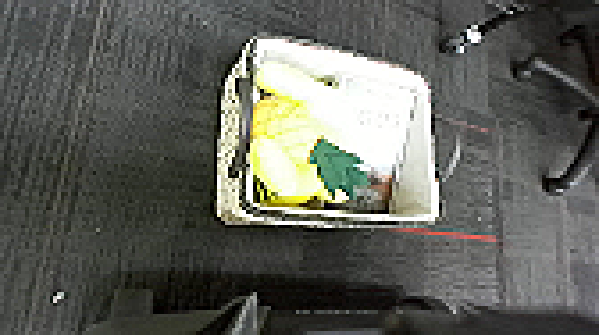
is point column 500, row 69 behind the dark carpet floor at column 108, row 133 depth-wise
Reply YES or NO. YES.
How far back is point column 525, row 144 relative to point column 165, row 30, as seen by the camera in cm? 45.8
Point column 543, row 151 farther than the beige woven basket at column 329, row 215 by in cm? 60.2
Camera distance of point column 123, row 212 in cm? 52.8
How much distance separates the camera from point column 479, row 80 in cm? 100.9
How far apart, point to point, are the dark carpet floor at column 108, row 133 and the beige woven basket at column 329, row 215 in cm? 39.2
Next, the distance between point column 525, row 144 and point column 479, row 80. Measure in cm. 27.6
